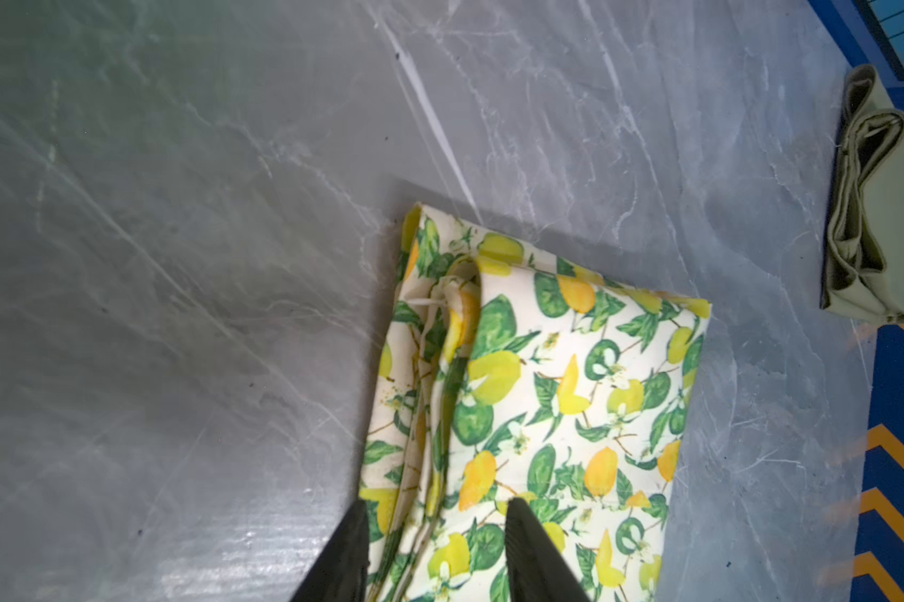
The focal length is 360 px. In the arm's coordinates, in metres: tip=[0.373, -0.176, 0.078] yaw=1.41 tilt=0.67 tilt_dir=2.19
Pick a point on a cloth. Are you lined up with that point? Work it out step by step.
Cloth: pixel (536, 368)
Where the gripper would land, going straight down: (372, 446)
Offset right in the image ≈ 0.056 m
Offset up in the image ≈ 0.030 m
Image right, in the arm's axes = (cos(yaw), sin(yaw)) = (cos(1.41), sin(1.41)) = (0.160, 0.987)
Image up, in the arm's axes = (-sin(yaw), cos(yaw)) = (-0.987, 0.160)
Move = offset right · image right + offset up · image up = 0.056 · (0.160, 0.987) + 0.030 · (-0.987, 0.160) = (-0.021, 0.060) m
Target = tip + move = (0.373, -0.176) + (-0.021, 0.060) = (0.352, -0.116) m
Length of the move = √((-0.021)² + 0.060²) = 0.064 m
Lined up (within 0.02 m)? 0.064 ≥ 0.02, so no
